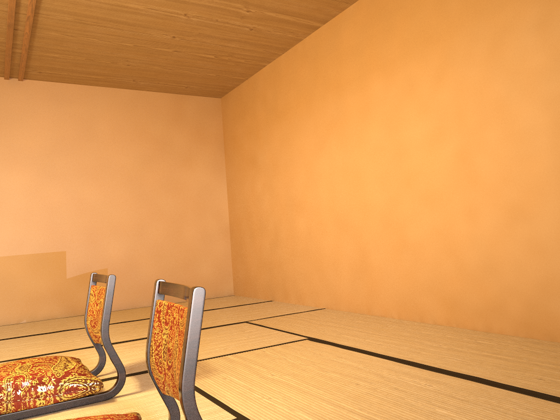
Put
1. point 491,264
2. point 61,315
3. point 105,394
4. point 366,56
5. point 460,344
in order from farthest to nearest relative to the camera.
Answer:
point 61,315 → point 366,56 → point 491,264 → point 460,344 → point 105,394

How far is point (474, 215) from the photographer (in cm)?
300

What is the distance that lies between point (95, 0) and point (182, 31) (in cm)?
80

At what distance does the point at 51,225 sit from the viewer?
507 centimetres

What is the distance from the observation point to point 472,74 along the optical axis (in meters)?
2.97

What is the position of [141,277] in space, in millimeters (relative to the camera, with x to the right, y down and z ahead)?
(-1568, 657, 5506)

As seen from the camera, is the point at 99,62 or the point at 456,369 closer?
the point at 456,369

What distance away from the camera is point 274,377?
2311mm

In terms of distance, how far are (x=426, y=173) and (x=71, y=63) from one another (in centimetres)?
353

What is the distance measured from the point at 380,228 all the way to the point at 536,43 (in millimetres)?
1631

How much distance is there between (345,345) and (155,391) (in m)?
1.15

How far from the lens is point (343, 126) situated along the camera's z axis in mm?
4067

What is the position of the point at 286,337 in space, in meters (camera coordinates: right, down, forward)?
(0.05, 0.78, 3.23)

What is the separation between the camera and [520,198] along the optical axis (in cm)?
274

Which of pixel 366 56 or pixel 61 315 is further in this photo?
pixel 61 315

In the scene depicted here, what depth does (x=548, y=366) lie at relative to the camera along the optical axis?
217cm

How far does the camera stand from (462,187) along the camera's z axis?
3.07 meters

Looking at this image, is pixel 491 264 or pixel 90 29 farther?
pixel 90 29

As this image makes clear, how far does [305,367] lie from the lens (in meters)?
2.44

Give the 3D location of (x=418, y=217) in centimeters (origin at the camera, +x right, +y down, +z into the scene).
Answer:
(97, -2, 339)

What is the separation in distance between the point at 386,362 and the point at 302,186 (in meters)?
2.47

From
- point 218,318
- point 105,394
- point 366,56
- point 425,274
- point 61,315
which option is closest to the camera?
point 105,394

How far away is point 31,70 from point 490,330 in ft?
15.4
